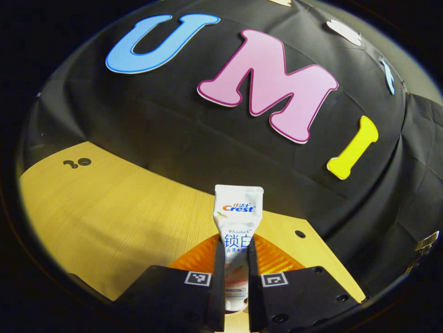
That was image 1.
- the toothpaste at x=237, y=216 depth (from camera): 5.1 inches
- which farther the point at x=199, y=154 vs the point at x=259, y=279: the point at x=199, y=154
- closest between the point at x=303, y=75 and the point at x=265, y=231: the point at x=303, y=75
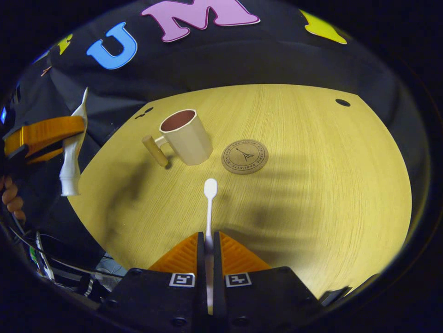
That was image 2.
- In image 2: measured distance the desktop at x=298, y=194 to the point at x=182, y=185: 8.1 inches
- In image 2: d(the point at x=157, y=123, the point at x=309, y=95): 22.6 inches
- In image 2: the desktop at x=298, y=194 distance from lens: 7.8 inches
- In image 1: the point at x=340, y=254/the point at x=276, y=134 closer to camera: the point at x=276, y=134
